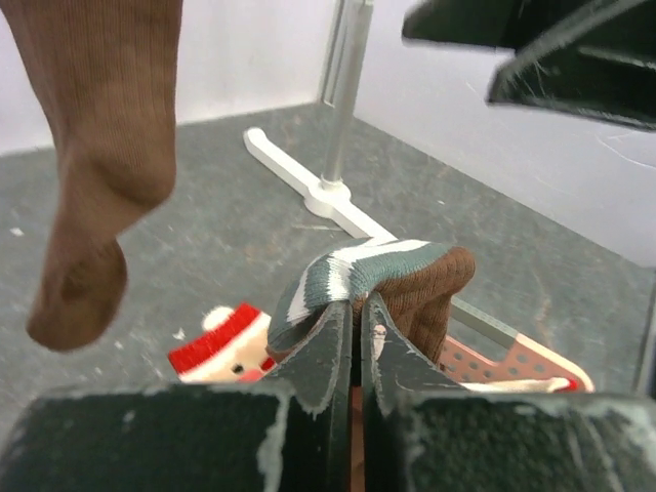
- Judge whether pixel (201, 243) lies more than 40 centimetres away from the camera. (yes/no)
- yes
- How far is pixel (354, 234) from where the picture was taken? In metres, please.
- The depth is 0.561 metres.
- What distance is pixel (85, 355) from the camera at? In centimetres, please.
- It's roughly 35.7 centimetres from the lens.
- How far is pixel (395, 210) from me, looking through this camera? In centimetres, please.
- Somewhere near 64.3 centimetres.
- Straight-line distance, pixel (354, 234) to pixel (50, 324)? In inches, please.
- Somewhere around 14.5 inches.
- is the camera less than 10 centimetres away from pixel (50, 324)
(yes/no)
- no
